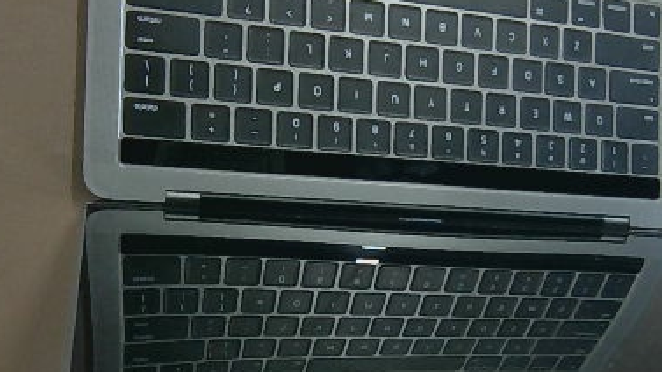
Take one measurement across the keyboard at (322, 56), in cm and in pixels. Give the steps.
True span ≈ 27.2 cm
Endpoints: (124, 43), (658, 80)
Span in the image = sqrt((658 - 124)^2 + (80 - 43)^2) = 535 px
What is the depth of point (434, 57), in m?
0.394
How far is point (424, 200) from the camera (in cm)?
39.3
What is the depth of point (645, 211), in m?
0.433
